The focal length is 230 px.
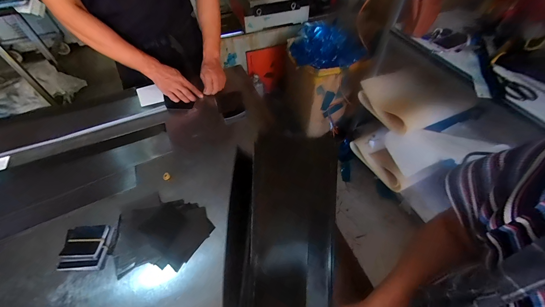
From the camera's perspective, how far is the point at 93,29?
2.159ft

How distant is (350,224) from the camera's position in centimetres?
134.5

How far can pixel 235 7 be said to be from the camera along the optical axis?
1537mm

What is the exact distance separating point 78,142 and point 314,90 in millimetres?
1109

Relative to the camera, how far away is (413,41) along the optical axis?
846mm

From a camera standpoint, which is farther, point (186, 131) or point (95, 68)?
point (95, 68)

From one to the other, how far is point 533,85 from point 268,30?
1230 millimetres

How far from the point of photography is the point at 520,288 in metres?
0.173

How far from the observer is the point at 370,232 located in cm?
131.8

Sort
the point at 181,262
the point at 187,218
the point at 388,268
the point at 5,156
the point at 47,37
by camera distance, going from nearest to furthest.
the point at 181,262
the point at 187,218
the point at 5,156
the point at 388,268
the point at 47,37

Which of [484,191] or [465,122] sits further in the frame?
[465,122]

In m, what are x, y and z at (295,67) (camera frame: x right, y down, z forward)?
(0.127, -0.475, 1.294)

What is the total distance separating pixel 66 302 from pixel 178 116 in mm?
544

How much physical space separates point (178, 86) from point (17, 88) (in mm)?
1768

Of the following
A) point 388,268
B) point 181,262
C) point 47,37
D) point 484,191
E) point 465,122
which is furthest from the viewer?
point 47,37

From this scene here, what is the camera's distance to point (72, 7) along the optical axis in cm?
62.1

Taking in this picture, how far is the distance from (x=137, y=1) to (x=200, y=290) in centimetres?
83.2

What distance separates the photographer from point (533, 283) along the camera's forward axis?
6.51 inches

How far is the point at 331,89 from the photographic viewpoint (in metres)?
1.316

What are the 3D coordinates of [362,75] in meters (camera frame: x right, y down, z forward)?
(0.454, -0.395, 1.177)

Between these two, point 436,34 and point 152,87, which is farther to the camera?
point 436,34

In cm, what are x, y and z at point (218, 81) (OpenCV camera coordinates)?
(-18.7, -25.1, 81.1)

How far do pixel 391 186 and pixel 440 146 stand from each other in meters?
0.331
